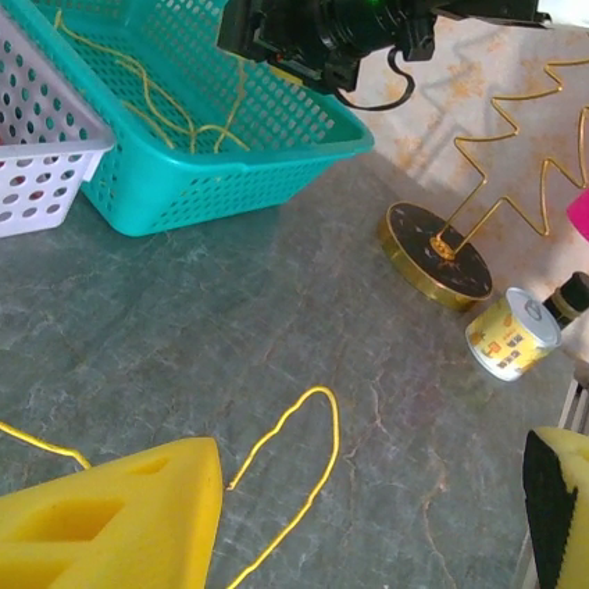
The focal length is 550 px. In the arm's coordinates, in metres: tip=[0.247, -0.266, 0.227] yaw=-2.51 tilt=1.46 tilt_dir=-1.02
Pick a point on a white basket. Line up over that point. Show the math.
White basket: at (9, 189)
Where the gripper would land: below the picture
Error right in the picture ≈ -0.140 m
Error up in the picture ≈ 0.212 m
Picture right, in the arm's axes = (cos(yaw), sin(yaw)) = (cos(-2.51), sin(-2.51)) = (-0.807, -0.590)
Picture up, in the arm's axes = (-sin(yaw), cos(yaw)) = (0.590, -0.807)
Move = error right · picture right + error up · picture up = -0.140 · (-0.807, -0.590) + 0.212 · (0.590, -0.807) = (0.238, -0.088) m
Target = tip + move = (0.247, -0.266) + (0.238, -0.088) = (0.485, -0.354) m
Length of the move = √(0.238² + (-0.088)²) = 0.254 m
Lined up already (within 0.02 m)? 0.254 ≥ 0.02, so no
